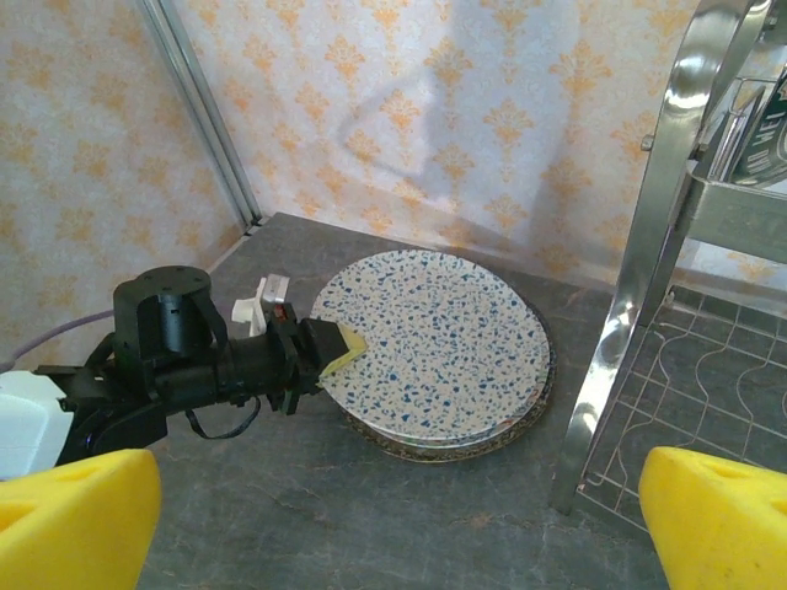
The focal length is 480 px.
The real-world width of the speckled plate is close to 22 cm.
